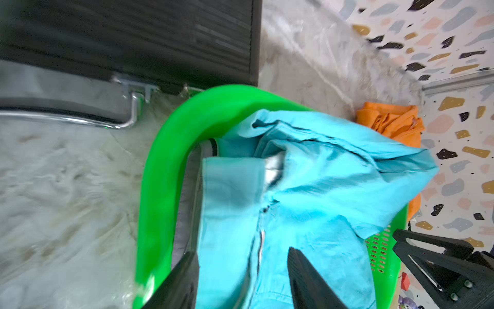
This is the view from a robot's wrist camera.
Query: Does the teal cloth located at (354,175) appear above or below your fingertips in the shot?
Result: above
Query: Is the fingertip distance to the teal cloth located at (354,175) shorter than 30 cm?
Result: yes
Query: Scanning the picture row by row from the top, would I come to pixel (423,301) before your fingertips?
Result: no
